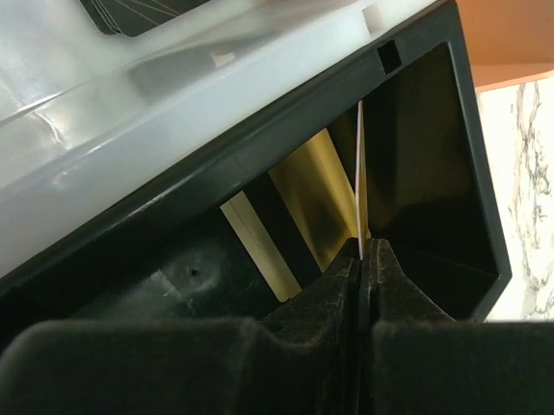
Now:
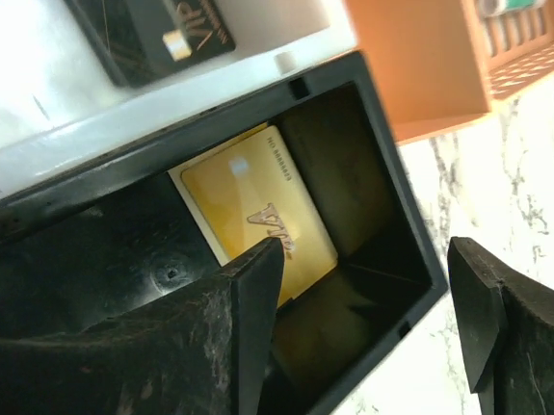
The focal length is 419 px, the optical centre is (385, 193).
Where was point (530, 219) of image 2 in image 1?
[535, 178]
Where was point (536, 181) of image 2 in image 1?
[543, 138]
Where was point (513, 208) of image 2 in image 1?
[522, 166]
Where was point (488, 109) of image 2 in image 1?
out of view
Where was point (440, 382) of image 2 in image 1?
hidden
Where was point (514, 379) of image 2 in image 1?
on the gripper
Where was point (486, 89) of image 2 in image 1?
out of view
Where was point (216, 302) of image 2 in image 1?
on the gripper
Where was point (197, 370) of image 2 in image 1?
on the gripper
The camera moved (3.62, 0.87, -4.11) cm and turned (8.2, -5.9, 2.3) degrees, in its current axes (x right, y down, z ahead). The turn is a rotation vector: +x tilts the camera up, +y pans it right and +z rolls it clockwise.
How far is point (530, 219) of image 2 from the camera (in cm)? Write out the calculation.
Same point in image 1: (535, 178)
Lens distortion: small
Corrected for the turn = (535, 178) rotated by (-8.2, 5.9, -2.3) degrees = (587, 232)
Shift in x = 587 − 530 = 57 px
Pixels from centre = 587 − 385 = 202 px
Depth = (focal length × move right − pixels from centre × move ahead) / shift = (419 × 3.62 − 202 × (-4.11)) / 57 = (1516.78 − (-830.22)) / 57 = 2347 / 57 = 41.2 cm
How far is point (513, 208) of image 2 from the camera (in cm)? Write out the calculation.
Same point in image 1: (522, 166)
Lens distortion: small
Corrected for the turn = (522, 166) rotated by (-8.2, 5.9, -2.3) degrees = (572, 220)
Shift in x = 572 − 513 = 59 px
Pixels from centre = 572 − 385 = 187 px
Depth = (focal length × move right − pixels from centre × move ahead) / shift = (419 × 3.62 − 187 × (-4.11)) / 59 = (1516.78 − (-768.57)) / 59 = 2285.35 / 59 = 38.7 cm
